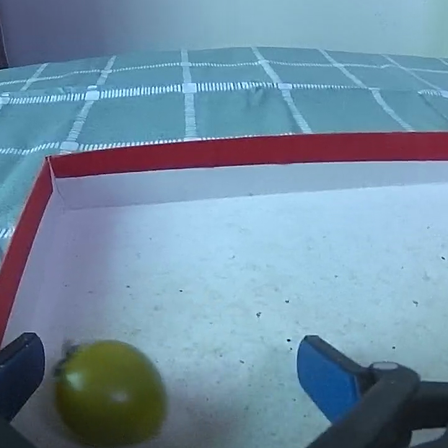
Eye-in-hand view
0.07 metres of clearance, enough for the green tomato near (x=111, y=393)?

yes

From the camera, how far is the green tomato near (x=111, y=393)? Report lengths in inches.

It's roughly 5 inches from the lens.

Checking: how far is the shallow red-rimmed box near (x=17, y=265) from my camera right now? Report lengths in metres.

The depth is 0.18 metres.

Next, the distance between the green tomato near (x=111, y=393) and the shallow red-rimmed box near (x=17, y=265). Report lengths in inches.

They're about 3 inches apart.

